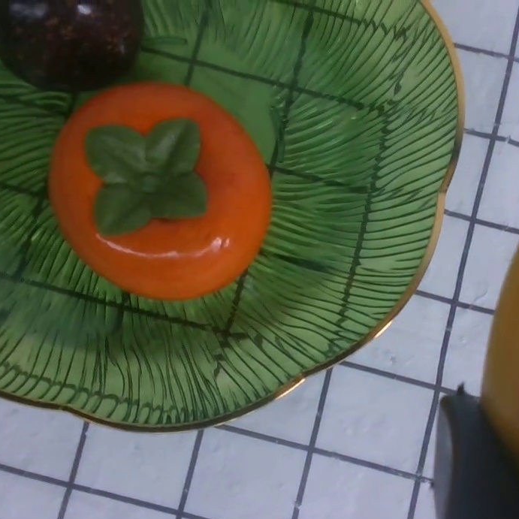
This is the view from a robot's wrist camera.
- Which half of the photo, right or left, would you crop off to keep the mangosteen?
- Right
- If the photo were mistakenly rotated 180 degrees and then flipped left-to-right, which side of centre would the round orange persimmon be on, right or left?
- Left
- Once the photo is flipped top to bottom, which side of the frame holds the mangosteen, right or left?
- Left
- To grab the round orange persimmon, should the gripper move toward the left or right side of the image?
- Left
